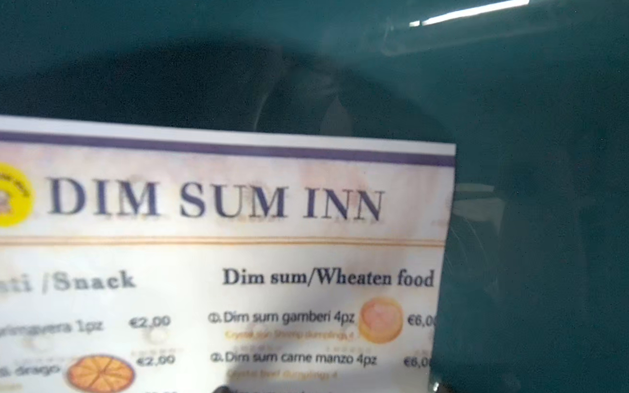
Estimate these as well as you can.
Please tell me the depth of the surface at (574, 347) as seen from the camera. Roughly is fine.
around 8 cm
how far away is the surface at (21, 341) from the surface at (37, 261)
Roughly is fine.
around 2 cm
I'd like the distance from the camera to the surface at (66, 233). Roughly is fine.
around 8 cm
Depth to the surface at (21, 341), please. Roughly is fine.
around 9 cm
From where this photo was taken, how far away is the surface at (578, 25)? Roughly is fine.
around 7 cm
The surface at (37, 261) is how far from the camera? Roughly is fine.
around 8 cm
